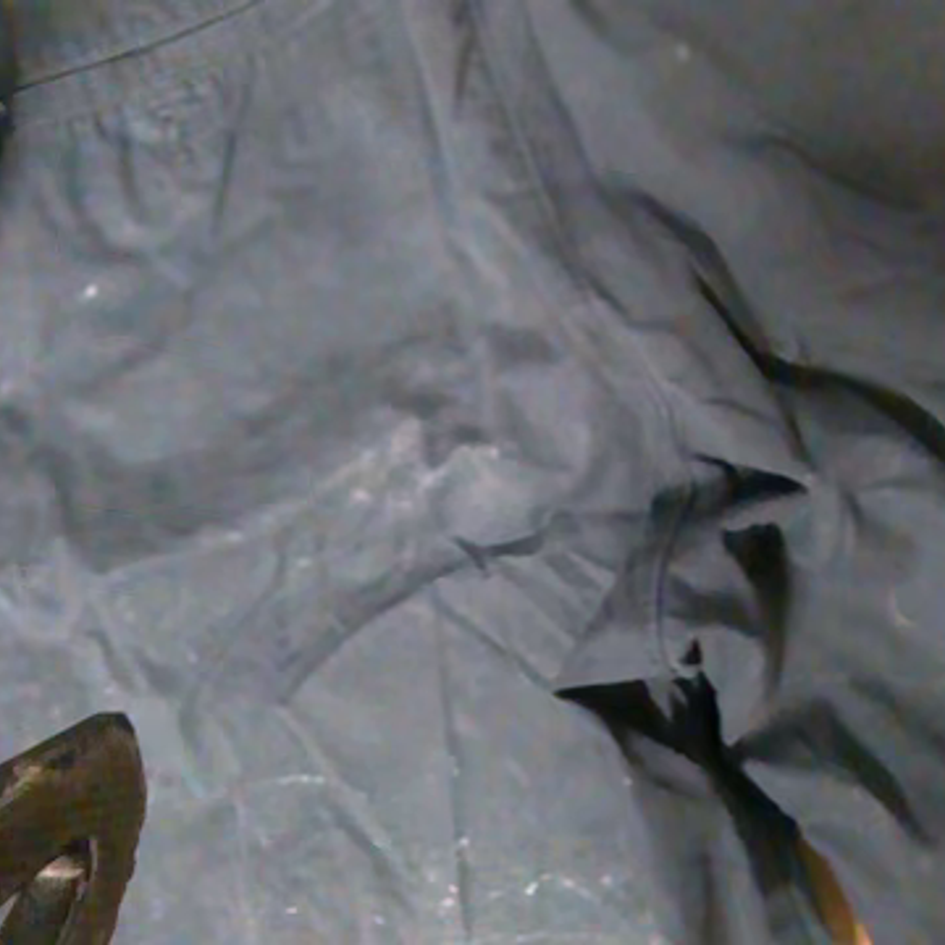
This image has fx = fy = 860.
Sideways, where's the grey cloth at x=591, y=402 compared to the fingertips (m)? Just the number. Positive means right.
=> 0.011
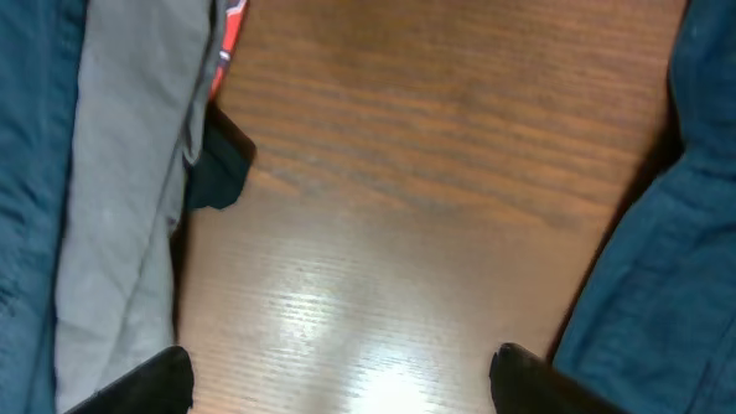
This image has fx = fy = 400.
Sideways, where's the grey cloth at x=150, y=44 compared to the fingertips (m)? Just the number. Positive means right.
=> -0.105
